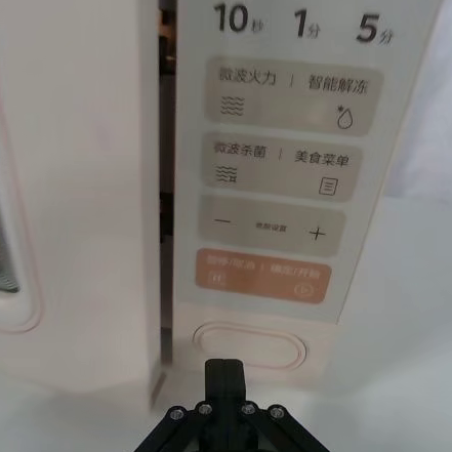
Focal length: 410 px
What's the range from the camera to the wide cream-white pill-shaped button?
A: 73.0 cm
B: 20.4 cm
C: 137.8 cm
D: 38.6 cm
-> B
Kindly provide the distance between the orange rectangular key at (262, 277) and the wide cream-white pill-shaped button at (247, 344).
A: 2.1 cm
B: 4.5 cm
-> B
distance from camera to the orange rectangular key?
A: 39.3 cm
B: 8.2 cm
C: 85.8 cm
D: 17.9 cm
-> D
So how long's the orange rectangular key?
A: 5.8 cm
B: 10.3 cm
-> A
